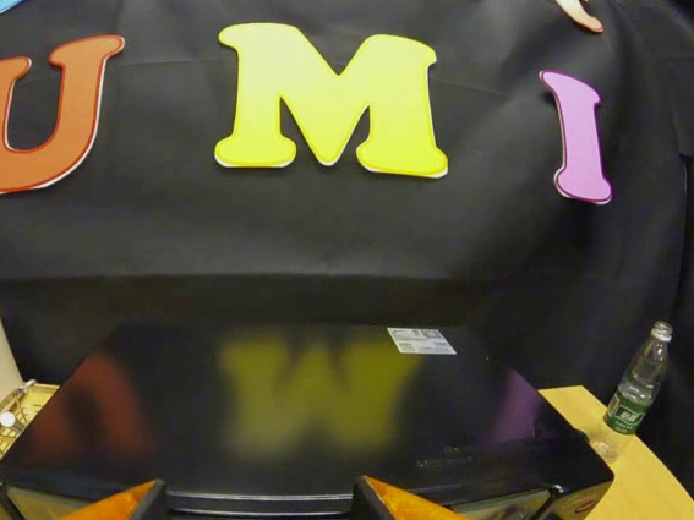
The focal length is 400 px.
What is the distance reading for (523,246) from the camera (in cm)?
58.5

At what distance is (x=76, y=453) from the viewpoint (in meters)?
0.116

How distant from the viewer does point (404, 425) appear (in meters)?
0.172

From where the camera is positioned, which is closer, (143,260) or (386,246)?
(143,260)

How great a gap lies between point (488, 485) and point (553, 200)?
22.77 inches

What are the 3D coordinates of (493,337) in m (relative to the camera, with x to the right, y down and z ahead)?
(0.246, 0.130, 0.602)

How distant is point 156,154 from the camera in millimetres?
462

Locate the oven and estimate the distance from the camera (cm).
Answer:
[295,437], 15.4 cm

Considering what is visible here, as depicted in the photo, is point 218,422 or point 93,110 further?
point 93,110

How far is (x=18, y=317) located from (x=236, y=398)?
0.491 m

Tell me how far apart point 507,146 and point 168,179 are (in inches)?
19.75

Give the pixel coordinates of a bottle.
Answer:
[638,382]

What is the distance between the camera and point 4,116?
0.385 meters

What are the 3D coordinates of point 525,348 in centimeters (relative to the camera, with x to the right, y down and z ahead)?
(32.1, 15.6, 62.4)

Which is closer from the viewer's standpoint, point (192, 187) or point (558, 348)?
point (192, 187)

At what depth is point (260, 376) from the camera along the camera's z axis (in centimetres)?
20.6

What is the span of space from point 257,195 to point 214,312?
18.8cm

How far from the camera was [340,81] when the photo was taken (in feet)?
1.675

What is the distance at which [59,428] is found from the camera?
0.424 feet
